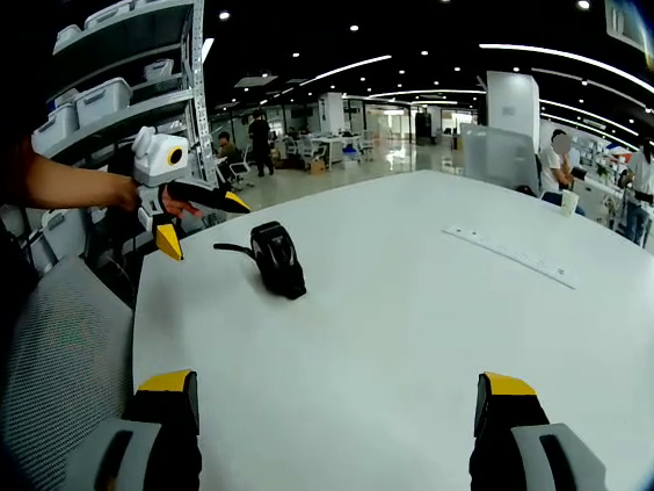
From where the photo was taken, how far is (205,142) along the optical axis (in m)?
0.876

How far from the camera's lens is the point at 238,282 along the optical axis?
357mm

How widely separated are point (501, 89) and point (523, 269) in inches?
208.54

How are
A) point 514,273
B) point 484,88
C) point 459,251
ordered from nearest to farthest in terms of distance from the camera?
point 514,273
point 459,251
point 484,88

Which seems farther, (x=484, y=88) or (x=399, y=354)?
(x=484, y=88)

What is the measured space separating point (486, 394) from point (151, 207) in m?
0.353

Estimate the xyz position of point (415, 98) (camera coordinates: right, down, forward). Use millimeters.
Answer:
(1982, -3411, 4646)

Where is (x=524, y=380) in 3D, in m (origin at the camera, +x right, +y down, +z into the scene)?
(0.193, 0.131, 0.155)

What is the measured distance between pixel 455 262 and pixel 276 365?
0.301 metres

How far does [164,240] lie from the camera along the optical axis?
0.233 m

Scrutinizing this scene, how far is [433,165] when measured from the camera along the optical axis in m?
4.008

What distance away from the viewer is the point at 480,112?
13.163 ft

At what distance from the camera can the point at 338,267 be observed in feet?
1.216

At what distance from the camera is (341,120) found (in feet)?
16.705

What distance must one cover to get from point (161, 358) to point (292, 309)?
181 millimetres

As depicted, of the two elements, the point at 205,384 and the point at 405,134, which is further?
the point at 405,134

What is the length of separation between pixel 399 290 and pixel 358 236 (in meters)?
0.174

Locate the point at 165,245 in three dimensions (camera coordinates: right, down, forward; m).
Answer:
(-0.183, -0.002, 0.234)

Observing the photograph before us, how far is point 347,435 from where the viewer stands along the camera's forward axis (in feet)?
0.492

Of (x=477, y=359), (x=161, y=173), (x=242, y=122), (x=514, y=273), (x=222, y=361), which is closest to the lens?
(x=477, y=359)

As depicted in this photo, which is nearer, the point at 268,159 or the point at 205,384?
the point at 205,384

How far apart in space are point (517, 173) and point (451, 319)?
3.616ft

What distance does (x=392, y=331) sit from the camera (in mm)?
248
